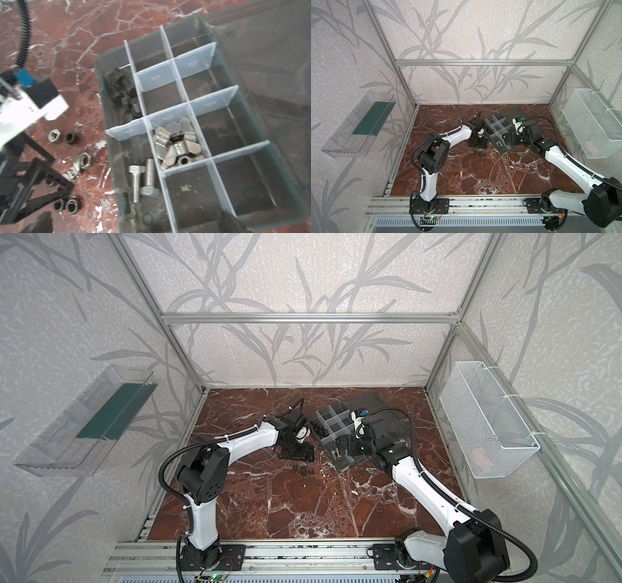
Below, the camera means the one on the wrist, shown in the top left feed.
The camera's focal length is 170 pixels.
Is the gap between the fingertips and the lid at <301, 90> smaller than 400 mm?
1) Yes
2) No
1)
